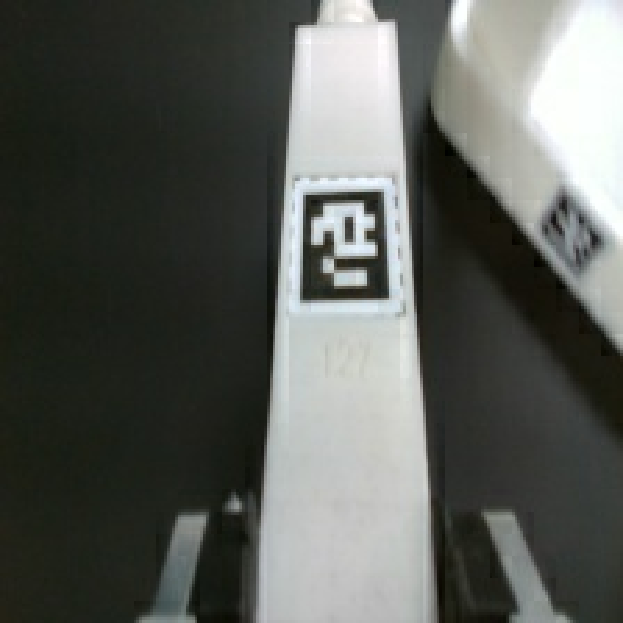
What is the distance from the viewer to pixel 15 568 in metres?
0.172

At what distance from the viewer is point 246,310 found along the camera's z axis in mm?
196

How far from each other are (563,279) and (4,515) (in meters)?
0.245

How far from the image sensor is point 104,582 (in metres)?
0.172

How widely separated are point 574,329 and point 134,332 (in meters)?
0.194

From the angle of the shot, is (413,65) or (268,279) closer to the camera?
(268,279)

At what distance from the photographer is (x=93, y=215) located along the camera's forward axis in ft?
0.670

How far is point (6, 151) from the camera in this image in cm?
21.0

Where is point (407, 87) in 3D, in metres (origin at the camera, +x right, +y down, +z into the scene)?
(0.046, -0.062, 0.222)

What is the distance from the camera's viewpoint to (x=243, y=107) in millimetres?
218

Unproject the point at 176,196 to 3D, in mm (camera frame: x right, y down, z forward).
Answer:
(-66, -29, 207)

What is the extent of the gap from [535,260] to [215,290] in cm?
14.7

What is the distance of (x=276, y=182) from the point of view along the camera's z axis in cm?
21.0

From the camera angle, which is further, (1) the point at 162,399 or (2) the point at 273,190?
(2) the point at 273,190

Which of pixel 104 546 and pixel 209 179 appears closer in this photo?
pixel 104 546

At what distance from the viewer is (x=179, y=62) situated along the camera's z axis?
0.731ft

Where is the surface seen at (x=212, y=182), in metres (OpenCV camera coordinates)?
(-0.049, -0.033, 0.209)

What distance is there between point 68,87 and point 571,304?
246mm

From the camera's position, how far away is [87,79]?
0.721 feet

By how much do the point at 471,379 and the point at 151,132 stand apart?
0.535ft

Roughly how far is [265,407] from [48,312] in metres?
0.099

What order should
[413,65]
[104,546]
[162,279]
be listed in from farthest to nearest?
[413,65] > [162,279] > [104,546]

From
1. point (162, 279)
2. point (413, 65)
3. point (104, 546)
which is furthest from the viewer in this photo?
point (413, 65)
